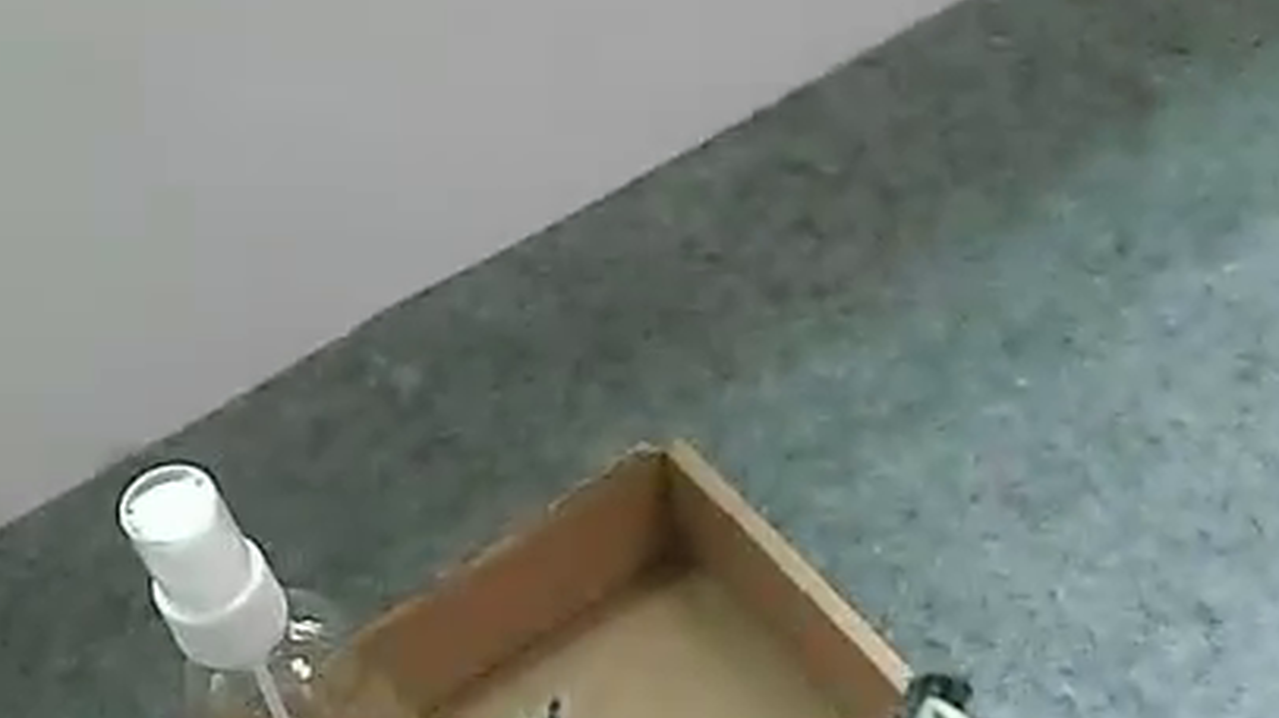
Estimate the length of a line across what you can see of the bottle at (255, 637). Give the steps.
Actual size: about 3.4 cm
Endpoints: (183, 693), (313, 593)
Size in the image = sqrt((313 - 183)^2 + (693 - 593)^2) = 164 px
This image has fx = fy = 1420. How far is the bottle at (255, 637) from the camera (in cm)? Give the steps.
Depth = focal length * actual size / size in the image = 1420 * 3.4 / 164 = 29.4 cm
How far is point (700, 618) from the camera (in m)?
0.388
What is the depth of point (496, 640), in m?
0.388
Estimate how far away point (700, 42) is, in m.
0.494
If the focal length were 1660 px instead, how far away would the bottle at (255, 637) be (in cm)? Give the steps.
Depth = focal length * actual size / size in the image = 1660 * 3.4 / 164 = 34.4 cm
